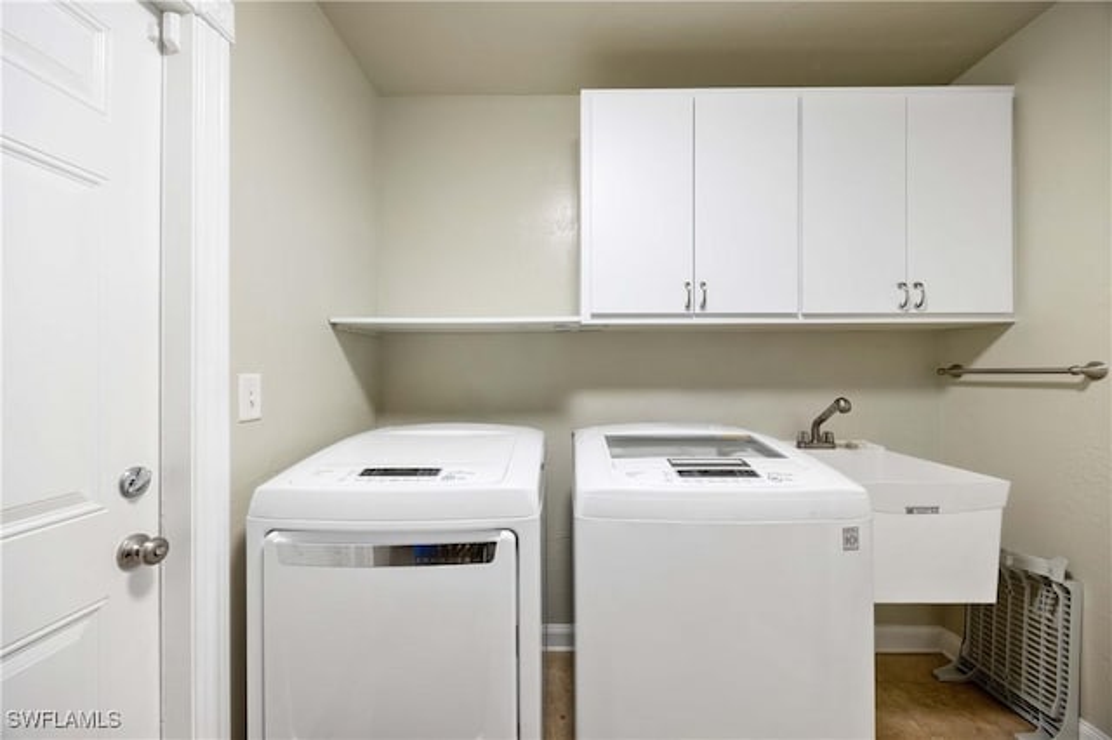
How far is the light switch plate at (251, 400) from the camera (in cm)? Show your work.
Opposite edges: (249, 373), (249, 421)
Physical span ~ 12.1 cm
Span in the image = 421 - 373 = 48 px
Focal length ~ 480 px
Depth = focal length * physical span / span in the image = 480 * 12.1 / 48 = 121.0 cm
